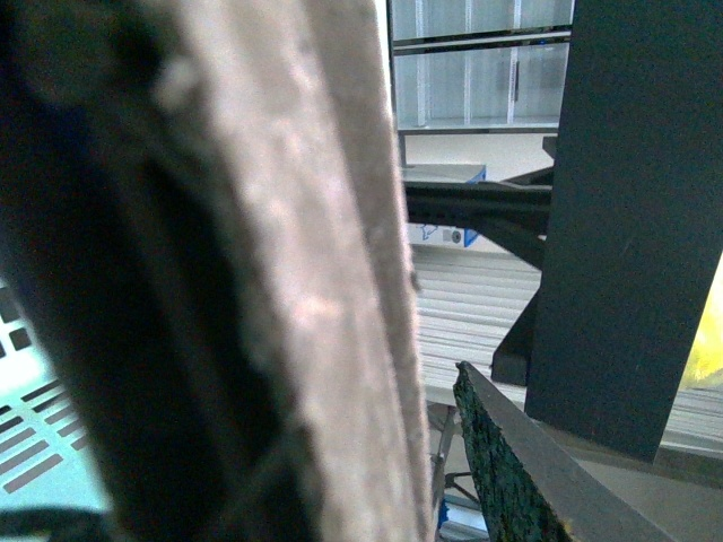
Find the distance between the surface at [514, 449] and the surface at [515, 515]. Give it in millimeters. 11
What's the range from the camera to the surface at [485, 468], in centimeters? 8.6
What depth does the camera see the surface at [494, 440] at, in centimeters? 8.0
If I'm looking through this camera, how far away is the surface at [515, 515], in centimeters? 7.3
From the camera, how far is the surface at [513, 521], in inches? 2.9
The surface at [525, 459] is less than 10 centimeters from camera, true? Yes.
